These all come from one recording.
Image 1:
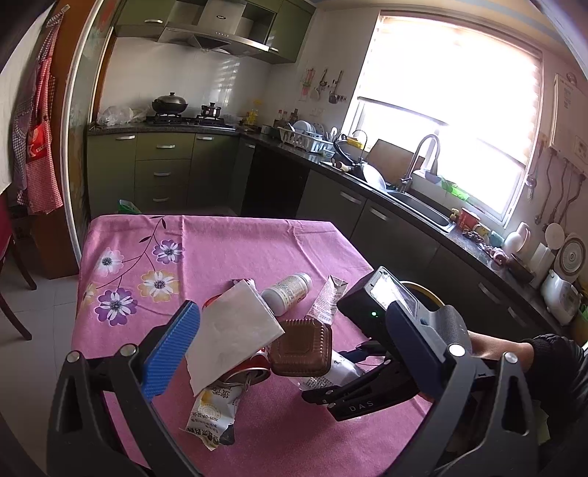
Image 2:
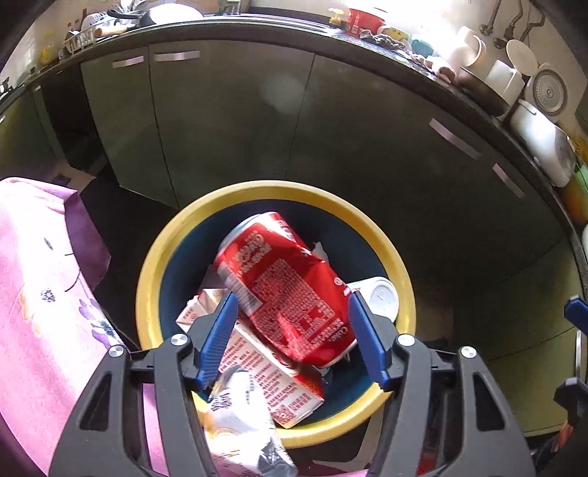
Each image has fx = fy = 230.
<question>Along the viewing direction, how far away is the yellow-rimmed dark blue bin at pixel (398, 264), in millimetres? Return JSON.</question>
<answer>{"estimate_mm": 200}</answer>
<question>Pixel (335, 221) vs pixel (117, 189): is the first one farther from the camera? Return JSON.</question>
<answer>{"estimate": false}</answer>
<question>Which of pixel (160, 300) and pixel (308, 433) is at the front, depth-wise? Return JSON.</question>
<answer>{"estimate": "pixel (308, 433)"}</answer>
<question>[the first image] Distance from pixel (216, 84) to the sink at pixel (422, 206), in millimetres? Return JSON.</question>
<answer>{"estimate_mm": 2132}</answer>
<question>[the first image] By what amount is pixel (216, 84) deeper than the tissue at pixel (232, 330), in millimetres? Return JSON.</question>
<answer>{"estimate_mm": 1542}</answer>
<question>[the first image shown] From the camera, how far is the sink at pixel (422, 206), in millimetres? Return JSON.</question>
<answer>{"estimate_mm": 1183}</answer>
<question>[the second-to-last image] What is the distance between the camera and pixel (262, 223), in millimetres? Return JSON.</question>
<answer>{"estimate_mm": 548}</answer>
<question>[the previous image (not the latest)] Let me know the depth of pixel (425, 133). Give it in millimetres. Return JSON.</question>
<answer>{"estimate_mm": 1284}</answer>
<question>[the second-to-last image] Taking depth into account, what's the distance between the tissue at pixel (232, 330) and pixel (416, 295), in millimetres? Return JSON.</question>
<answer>{"estimate_mm": 625}</answer>
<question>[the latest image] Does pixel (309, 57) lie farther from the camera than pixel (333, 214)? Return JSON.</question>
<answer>{"estimate": true}</answer>
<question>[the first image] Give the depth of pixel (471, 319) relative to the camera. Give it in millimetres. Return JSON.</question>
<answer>{"estimate_mm": 693}</answer>
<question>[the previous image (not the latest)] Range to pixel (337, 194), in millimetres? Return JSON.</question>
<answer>{"estimate_mm": 1155}</answer>
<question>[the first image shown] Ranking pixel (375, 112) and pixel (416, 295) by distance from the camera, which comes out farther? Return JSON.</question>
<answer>{"estimate": "pixel (375, 112)"}</answer>
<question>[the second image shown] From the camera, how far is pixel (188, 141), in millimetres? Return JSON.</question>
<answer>{"estimate_mm": 543}</answer>
